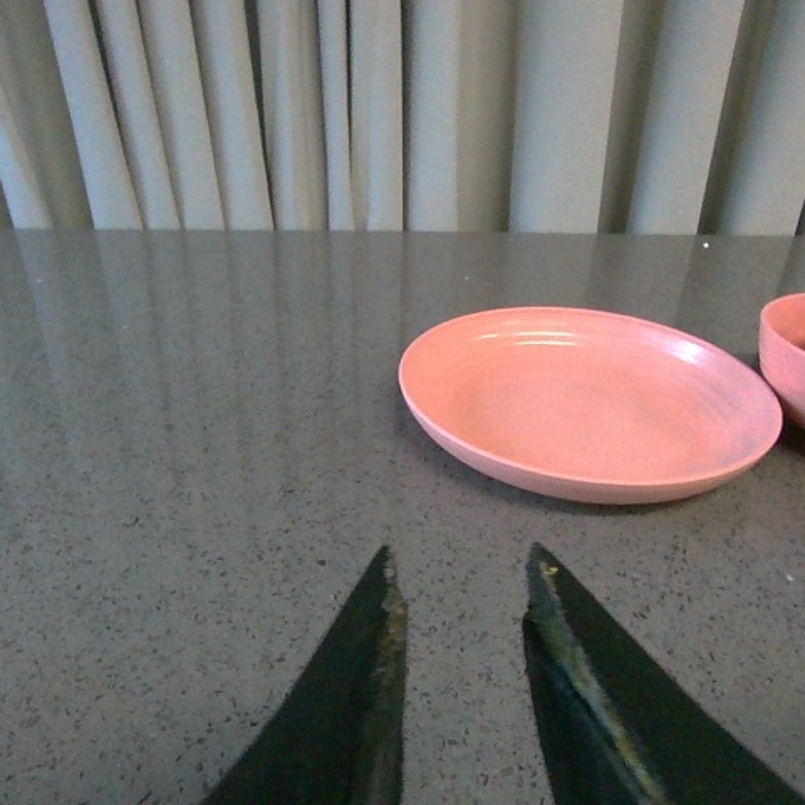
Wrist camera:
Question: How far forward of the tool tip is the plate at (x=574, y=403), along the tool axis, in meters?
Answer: Approx. 0.253 meters.

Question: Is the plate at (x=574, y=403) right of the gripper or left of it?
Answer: Hmm, right.

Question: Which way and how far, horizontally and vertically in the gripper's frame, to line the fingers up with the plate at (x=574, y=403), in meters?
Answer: You'd move 0.097 meters to the right and 0.116 meters down.

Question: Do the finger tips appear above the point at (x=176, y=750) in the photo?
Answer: Yes.

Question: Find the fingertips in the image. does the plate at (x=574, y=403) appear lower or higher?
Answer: In the image, the plate at (x=574, y=403) appears higher than the fingertips.

